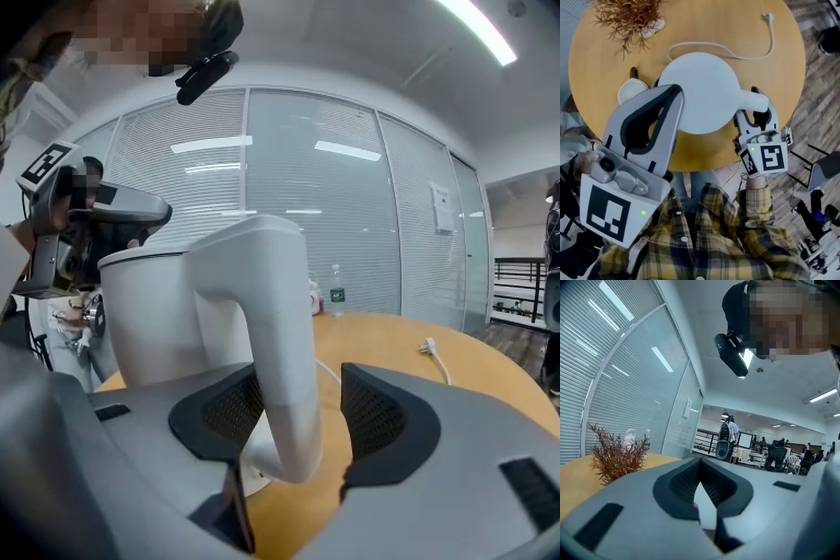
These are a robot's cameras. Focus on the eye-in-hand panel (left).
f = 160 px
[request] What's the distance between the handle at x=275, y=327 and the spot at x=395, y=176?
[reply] Roughly 1493 mm
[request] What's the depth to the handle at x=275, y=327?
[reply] Roughly 67 mm
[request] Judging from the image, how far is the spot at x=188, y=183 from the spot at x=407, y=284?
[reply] Roughly 1632 mm
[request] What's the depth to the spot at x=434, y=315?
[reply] Roughly 1083 mm
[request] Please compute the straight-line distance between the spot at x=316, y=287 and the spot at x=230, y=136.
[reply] Roughly 1065 mm
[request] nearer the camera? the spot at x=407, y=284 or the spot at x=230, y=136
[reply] The spot at x=230, y=136
